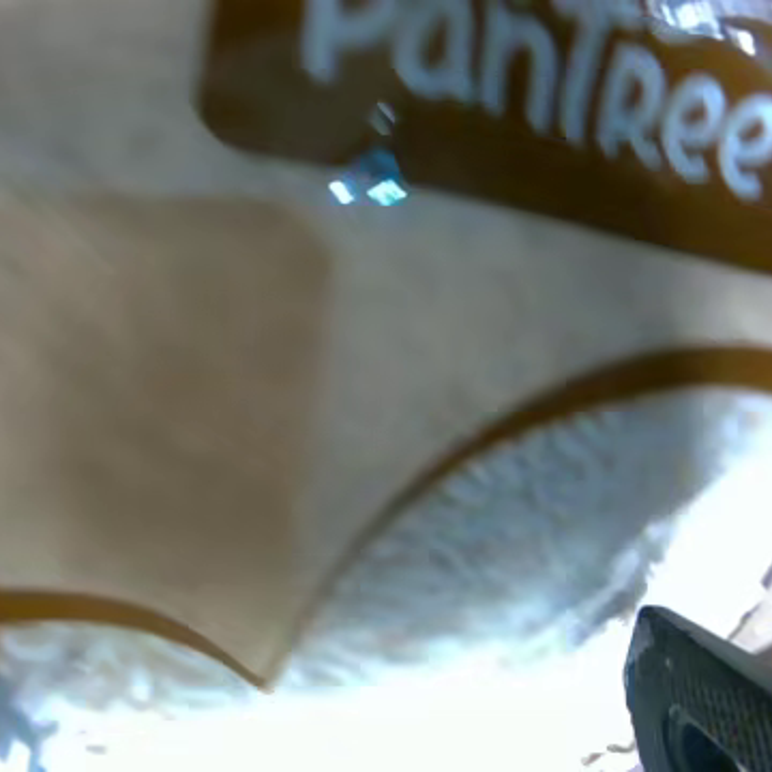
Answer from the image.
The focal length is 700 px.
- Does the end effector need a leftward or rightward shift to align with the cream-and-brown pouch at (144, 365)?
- Left
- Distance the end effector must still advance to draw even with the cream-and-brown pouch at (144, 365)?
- 1.1cm
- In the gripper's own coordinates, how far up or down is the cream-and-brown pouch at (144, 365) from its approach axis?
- 3.6cm up
